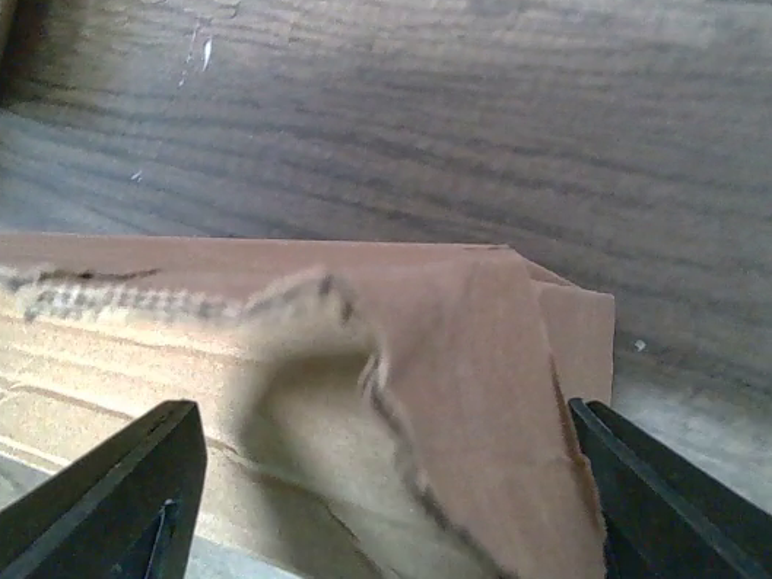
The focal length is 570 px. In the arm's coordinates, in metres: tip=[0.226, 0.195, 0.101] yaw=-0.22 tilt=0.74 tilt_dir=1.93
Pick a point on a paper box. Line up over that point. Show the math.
Paper box: pixel (441, 468)
Spot straight below the gripper: (381, 434)
Offset right in the image ~ 0.014 m
Offset up in the image ~ -0.003 m
Image right, in the arm's axes = (cos(yaw), sin(yaw)) = (cos(-0.22), sin(-0.22)) = (0.976, -0.218)
Image up, in the arm's axes = (-sin(yaw), cos(yaw)) = (0.218, 0.976)
Move = offset right * image right + offset up * image up = 0.014 * (0.976, -0.218) + (-0.003) * (0.218, 0.976) = (0.013, -0.006) m
Target = tip + move = (0.226, 0.195) + (0.013, -0.006) = (0.239, 0.189) m
Length of the move = sqrt(0.013**2 + (-0.006)**2) = 0.014 m
Lined up already (within 0.02 m)? 0.014 < 0.02, so yes
